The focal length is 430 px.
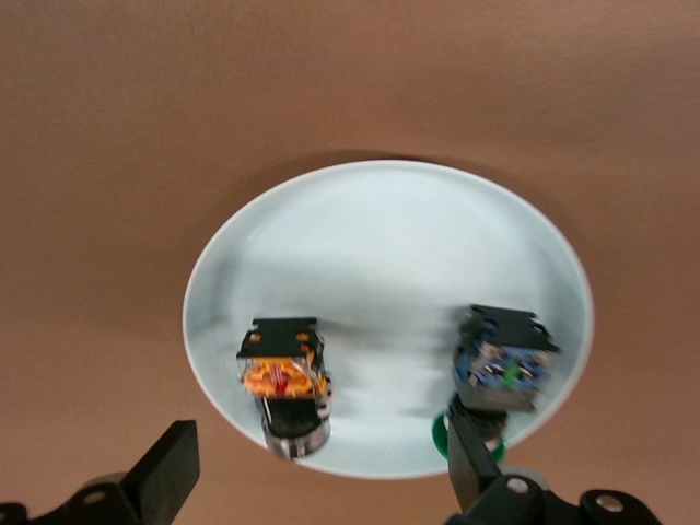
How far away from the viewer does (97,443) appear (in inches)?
10.59

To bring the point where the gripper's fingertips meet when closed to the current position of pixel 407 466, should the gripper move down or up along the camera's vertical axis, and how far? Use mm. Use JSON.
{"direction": "down", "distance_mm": 52}

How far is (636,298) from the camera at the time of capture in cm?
19.6

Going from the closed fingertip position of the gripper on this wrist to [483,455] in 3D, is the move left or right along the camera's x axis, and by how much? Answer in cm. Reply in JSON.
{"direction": "right", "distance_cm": 4.8}

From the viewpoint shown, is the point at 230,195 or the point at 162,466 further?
the point at 230,195

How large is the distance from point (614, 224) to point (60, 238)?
0.245 meters

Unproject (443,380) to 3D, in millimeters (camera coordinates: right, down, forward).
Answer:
(48, 60, 226)

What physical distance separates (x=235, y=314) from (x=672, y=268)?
0.200m

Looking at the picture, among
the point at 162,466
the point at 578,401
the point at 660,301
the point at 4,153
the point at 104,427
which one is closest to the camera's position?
the point at 162,466

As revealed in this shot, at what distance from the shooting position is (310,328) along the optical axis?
20.3cm

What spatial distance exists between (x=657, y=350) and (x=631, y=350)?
13mm

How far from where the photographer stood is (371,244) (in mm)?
187

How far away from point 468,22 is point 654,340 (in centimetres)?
17.5

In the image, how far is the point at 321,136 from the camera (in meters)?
0.164

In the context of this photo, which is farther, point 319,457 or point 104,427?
point 104,427

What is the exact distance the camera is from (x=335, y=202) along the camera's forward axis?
176 millimetres

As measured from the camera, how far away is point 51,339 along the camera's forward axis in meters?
0.225

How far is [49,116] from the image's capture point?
165mm

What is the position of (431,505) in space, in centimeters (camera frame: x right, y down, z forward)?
(5.3, 16.3, 28.7)

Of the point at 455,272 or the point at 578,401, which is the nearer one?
the point at 455,272

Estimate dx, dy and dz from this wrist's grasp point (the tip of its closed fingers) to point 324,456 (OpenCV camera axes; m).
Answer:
(-0.006, 0.045, 0.075)

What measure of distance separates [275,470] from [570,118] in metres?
0.259

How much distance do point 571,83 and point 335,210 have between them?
0.100m

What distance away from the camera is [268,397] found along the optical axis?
197 millimetres

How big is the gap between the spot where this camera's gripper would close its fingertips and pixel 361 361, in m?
0.061

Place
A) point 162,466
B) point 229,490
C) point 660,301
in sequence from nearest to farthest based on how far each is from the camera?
point 162,466
point 660,301
point 229,490

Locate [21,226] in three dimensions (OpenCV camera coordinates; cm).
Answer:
(-15.1, -1.8, 19.1)
